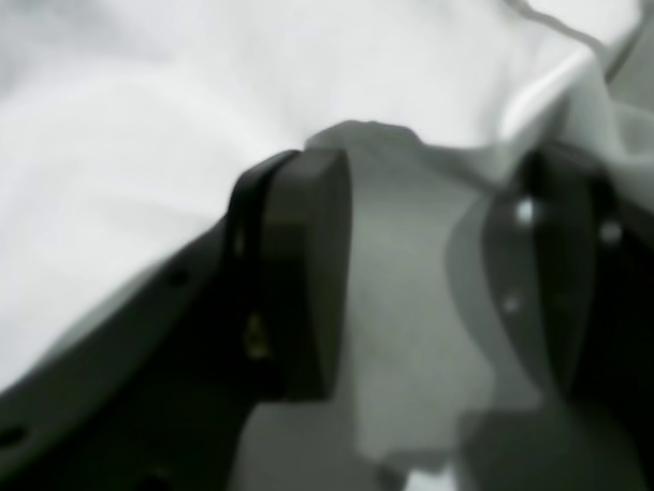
From the viewpoint of this photo, the point at (319,348) is 93 millimetres away.
Between the point at (263,244) and the point at (80,473), the greater distance from the camera belongs to the point at (263,244).
The distance from the camera to the point at (95,376) is 70 millimetres.
Along the camera's viewing axis, the point at (216,402) is 87 millimetres out.
In this image, the depth of the point at (104,461) is roughly 65 millimetres.
Relative to the camera, the point at (580,250) sits at a depth of 83 millimetres.
The distance from the point at (216,402) to the point at (95,376) is 21 millimetres.
